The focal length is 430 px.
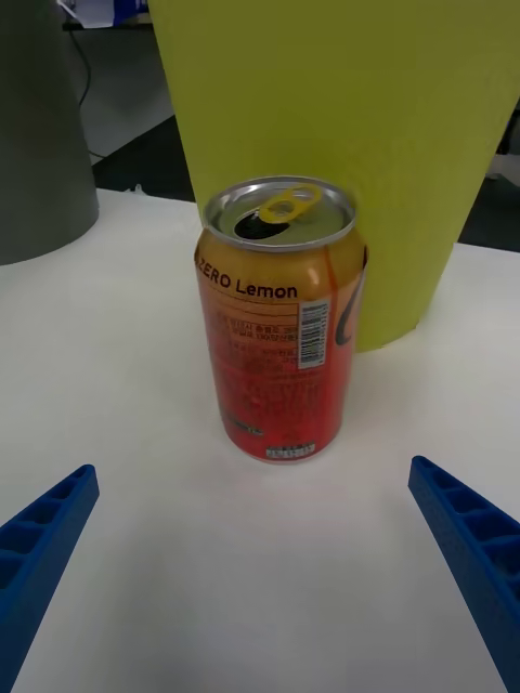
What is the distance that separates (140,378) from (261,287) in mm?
146

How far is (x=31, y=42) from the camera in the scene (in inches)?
11.57

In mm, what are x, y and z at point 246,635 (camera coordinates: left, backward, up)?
(3, -154, -105)

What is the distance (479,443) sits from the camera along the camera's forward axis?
21.2 cm

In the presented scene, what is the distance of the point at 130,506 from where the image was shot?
195 millimetres

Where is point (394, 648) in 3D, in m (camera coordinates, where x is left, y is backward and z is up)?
(-0.050, -0.150, -0.107)

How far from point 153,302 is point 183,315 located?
0.030 m

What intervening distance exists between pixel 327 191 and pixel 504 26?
0.083 metres

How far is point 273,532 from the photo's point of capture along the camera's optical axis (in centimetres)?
18.4

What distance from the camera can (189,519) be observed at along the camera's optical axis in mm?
189

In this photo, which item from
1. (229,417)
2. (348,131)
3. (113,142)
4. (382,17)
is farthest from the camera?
(113,142)

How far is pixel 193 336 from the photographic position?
28.6 centimetres

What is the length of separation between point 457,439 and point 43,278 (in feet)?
1.073

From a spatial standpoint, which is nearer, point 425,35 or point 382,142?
point 425,35

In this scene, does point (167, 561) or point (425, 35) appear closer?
point (425, 35)

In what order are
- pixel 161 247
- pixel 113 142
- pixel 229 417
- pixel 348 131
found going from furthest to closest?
pixel 113 142 → pixel 161 247 → pixel 229 417 → pixel 348 131

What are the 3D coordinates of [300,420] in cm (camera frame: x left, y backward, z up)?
(-1.9, -18.4, -3.1)

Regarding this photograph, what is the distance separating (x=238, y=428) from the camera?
19.9cm

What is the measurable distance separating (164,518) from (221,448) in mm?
44

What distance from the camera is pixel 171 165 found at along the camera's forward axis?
2387mm

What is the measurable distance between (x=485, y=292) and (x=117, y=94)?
2.587m

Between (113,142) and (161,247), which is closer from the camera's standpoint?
(161,247)

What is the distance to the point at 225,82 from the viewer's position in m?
0.172
